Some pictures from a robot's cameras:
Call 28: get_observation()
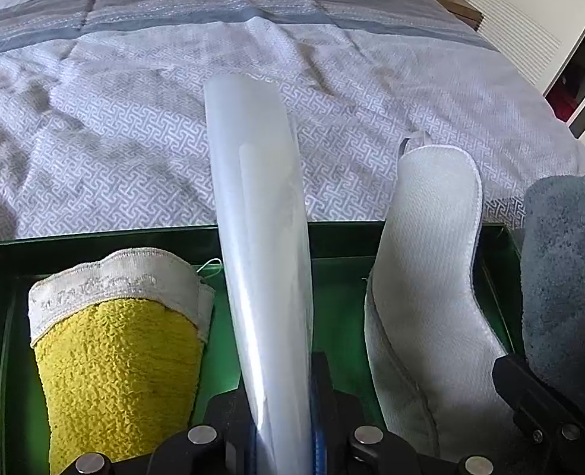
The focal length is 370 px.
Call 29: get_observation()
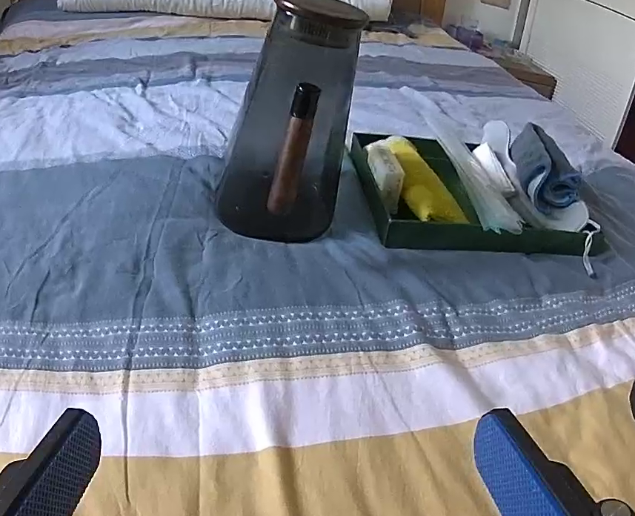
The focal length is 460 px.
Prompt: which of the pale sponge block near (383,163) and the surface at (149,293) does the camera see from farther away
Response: The pale sponge block near (383,163).

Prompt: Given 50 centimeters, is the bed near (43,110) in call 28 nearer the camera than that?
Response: Yes.

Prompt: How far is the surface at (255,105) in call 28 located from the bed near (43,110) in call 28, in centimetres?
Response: 23.3 centimeters.

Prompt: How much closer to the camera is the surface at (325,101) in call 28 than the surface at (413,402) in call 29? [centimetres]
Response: 4.6 centimeters.

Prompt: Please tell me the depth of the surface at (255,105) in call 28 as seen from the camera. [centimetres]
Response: 12.0 centimeters.

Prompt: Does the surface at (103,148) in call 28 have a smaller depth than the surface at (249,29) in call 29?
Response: Yes.

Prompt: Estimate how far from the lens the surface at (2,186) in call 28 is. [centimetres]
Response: 18.9 centimeters.

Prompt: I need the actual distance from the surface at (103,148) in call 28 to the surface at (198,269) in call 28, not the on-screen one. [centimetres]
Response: 12.0 centimeters.

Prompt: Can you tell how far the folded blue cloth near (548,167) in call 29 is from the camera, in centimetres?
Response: 50.6 centimeters.

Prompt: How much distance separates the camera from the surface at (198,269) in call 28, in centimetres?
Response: 17.9 centimeters.

